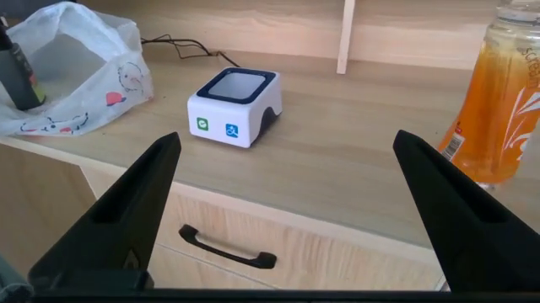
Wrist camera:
The scanner at x=234, y=107 width? Roughly is fine.
I'd estimate 14 cm.
Let me know the depth of the orange bottle at x=506, y=100. Roughly is fine.
23 cm or so.
depth from camera for the scanner at x=234, y=107
Roughly is fine.
Depth: 34 cm.
